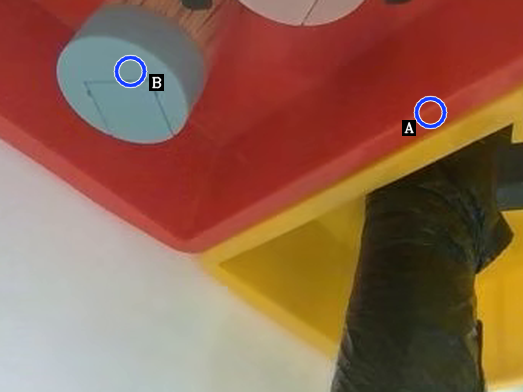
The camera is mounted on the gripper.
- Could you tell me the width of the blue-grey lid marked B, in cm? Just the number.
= 4.5
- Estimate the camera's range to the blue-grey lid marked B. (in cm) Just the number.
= 20.3
